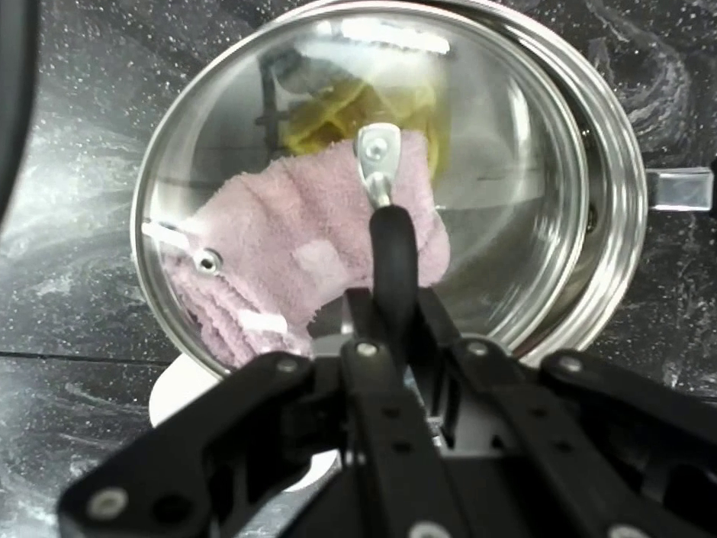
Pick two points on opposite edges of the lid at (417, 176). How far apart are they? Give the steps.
Actual span ≈ 16.2 cm
Opposite edges: (135, 200), (584, 162)
Span in pixels = √((584 - 135)² + (200 - 162)²) = 451 px
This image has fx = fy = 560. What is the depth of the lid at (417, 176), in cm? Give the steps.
Distance from the camera = focal length × actual span / span in pixels = 560 × 16.2 / 451 = 20.1 cm
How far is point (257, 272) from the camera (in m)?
0.220
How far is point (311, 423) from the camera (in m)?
0.122
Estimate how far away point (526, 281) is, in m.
0.221
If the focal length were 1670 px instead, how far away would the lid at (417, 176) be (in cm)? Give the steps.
Distance from the camera = focal length × actual span / span in pixels = 1670 × 16.2 / 451 = 60.0 cm
